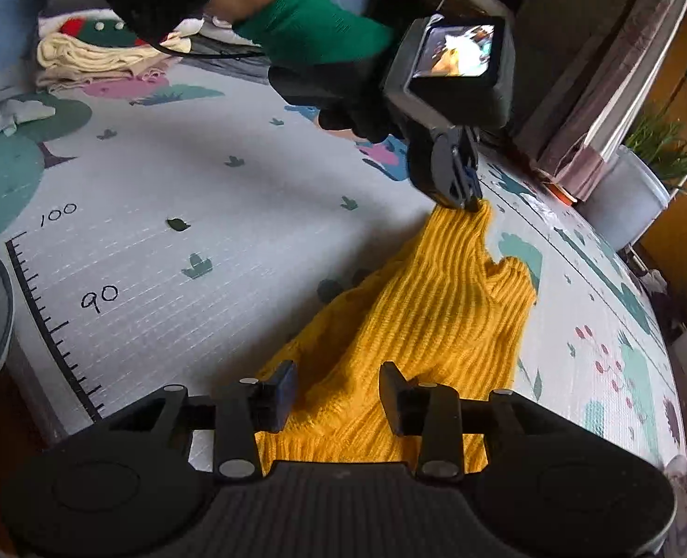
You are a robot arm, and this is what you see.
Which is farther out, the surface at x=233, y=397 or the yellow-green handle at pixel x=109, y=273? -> yellow-green handle not visible
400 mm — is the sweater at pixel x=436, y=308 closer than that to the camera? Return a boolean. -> true
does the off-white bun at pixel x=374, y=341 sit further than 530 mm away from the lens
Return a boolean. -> not found
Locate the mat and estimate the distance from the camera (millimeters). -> x=157, y=205, 249 mm
